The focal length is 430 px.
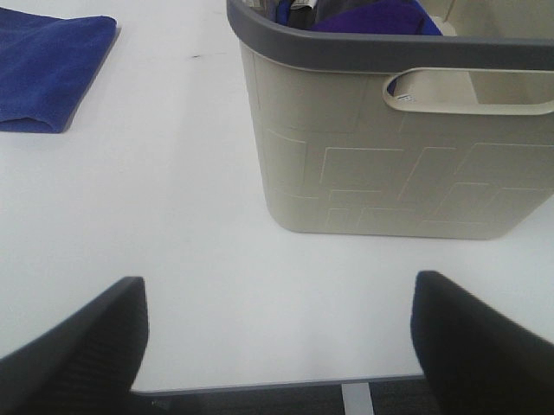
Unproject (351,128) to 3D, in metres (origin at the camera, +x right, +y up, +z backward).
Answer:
(0.041, 0.035, -0.238)

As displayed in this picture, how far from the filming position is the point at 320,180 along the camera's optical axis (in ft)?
0.939

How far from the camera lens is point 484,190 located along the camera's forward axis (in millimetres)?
288

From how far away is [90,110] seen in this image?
444 mm

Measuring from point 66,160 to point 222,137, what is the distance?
0.478ft

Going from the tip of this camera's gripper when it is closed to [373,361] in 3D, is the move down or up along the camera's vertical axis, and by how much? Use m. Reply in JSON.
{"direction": "down", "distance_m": 0.090}

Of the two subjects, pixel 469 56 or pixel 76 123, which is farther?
pixel 76 123

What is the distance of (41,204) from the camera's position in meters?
0.376

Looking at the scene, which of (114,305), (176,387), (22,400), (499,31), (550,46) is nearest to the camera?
(22,400)

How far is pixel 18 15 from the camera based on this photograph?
525 millimetres

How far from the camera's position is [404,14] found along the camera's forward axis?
472 millimetres

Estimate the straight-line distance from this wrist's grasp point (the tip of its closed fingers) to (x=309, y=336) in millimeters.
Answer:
214

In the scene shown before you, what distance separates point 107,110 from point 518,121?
373mm

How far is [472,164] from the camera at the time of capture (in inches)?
10.34

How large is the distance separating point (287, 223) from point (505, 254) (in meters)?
0.185

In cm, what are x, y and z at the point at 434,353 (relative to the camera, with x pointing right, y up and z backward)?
(3.9, -4.0, -10.7)

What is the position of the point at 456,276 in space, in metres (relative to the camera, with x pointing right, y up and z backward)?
(0.145, -0.068, -0.353)

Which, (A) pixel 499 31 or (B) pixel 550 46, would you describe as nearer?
(B) pixel 550 46

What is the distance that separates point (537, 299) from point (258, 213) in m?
0.234

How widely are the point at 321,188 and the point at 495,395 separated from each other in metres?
0.219

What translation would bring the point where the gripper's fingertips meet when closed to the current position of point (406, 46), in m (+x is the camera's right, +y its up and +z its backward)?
(0.056, 0.095, -0.068)

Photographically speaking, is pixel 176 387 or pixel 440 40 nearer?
pixel 440 40

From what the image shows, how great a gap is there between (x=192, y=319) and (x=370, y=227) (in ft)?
0.511

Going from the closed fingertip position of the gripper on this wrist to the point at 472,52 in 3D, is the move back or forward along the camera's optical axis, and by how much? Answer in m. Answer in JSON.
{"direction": "forward", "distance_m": 0.070}

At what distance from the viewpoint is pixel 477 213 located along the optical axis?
317 mm

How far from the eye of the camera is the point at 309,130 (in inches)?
9.47

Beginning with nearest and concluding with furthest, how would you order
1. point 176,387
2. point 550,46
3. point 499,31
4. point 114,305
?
point 114,305 < point 550,46 < point 176,387 < point 499,31
